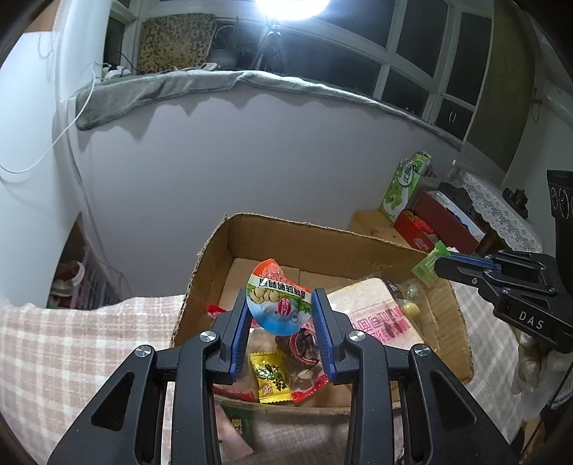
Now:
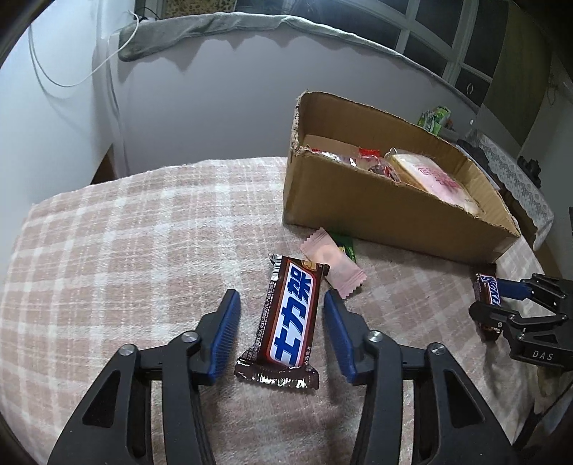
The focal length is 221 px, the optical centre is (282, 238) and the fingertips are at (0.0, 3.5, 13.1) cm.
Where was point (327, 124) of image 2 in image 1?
[254, 246]
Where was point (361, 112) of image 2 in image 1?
[295, 231]
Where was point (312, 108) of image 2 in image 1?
[236, 232]
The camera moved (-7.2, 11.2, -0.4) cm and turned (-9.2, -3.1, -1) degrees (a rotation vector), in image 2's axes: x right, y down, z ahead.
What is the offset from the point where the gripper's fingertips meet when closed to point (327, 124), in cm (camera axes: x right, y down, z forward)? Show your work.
In image 1: (254, 246)
Lens distortion: too large to triangulate
Depth by eye ≈ 24.7 cm
Right of the camera ≈ 5.6 cm
Down from the camera ≈ -14.3 cm
Offset = (right, down, depth) - fingertips = (5.6, -14.3, 24.7) - (0.0, 3.5, 13.1) = (5.6, -17.8, 11.6) cm
Between the fingers? no
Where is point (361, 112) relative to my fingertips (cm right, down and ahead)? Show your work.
In image 1: (295, 231)
Lens distortion: too large to triangulate
Depth by eye ≈ 22.8 cm
Right of the camera ≈ 9.7 cm
Down from the camera ≈ -15.6 cm
Offset = (right, down, depth) - fingertips = (9.7, -15.6, 22.8) - (0.0, 3.5, 13.1) = (9.7, -19.1, 9.7) cm
Between the fingers? no
